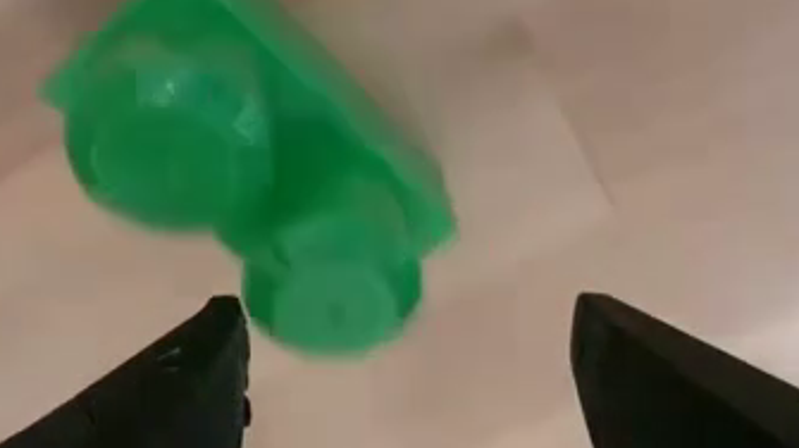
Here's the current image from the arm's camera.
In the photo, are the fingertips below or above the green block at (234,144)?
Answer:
below
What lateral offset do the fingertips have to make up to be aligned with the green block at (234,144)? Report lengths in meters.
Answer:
left: 0.024 m
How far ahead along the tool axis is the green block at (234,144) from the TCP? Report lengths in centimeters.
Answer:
0.6 cm
